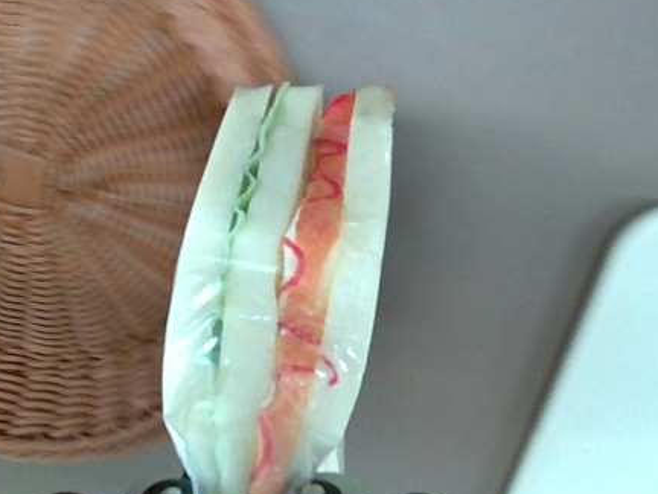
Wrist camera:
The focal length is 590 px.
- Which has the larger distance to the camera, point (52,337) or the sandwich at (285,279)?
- I'd go with point (52,337).
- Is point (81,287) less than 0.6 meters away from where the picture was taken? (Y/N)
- Y
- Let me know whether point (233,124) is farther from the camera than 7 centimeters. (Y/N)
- Y
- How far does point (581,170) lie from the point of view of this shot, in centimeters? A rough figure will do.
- Maybe 31 centimeters.
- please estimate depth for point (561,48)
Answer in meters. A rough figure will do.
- Depth: 0.29 meters.
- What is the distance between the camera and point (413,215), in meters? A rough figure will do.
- Point (413,215) sits about 0.32 meters away.
